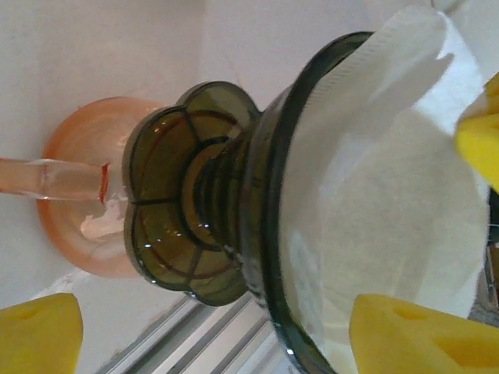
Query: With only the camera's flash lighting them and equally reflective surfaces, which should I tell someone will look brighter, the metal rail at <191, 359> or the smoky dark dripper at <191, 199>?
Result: The smoky dark dripper
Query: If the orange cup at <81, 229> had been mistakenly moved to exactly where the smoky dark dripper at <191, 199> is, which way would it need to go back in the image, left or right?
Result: Left
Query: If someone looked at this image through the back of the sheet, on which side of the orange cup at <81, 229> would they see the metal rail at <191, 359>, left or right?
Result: Left
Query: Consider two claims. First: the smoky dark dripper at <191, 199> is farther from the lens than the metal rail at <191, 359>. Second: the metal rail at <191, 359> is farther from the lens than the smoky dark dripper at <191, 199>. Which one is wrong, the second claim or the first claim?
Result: The first claim
